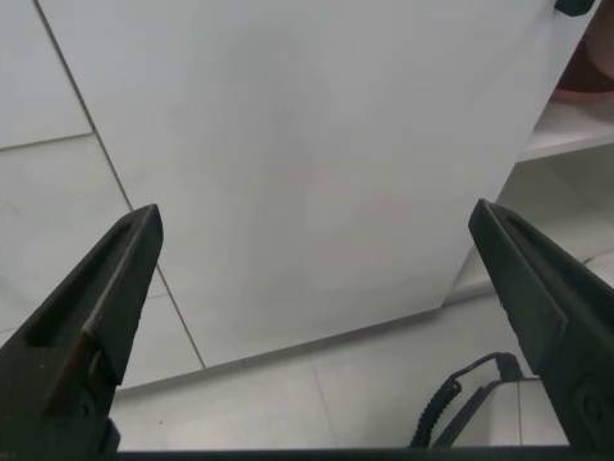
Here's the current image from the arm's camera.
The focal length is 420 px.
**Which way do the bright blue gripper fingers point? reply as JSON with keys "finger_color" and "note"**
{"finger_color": "black", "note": "The fingers aren't bright blue; they're black and point up into the view from the lower left and right."}

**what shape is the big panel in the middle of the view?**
Flat and rectangular

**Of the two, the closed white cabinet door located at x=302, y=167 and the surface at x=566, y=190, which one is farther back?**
the surface at x=566, y=190

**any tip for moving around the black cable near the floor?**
Keep clear, don't snag it

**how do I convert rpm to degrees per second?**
Multiply the rpm by 6, since one turn is 360 degrees and a minute is 60 seconds.

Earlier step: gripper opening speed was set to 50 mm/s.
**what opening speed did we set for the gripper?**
50 mm/s

